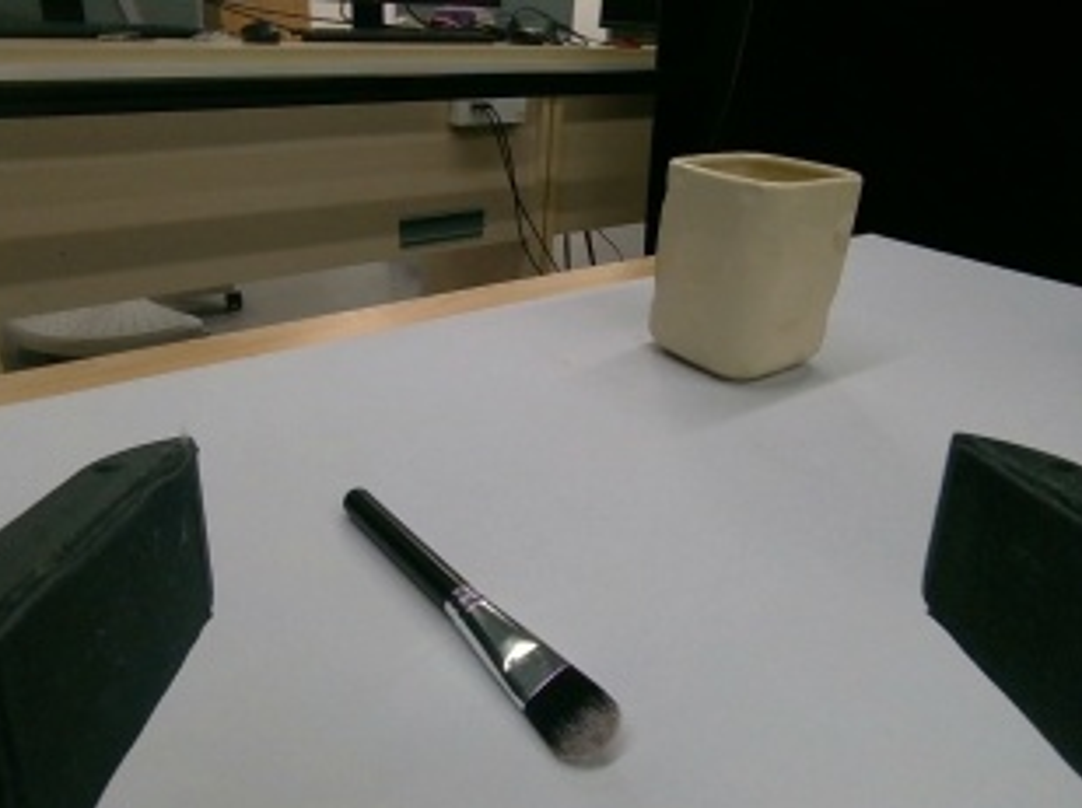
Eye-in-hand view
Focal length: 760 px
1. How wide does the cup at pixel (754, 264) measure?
Around 9.8 cm
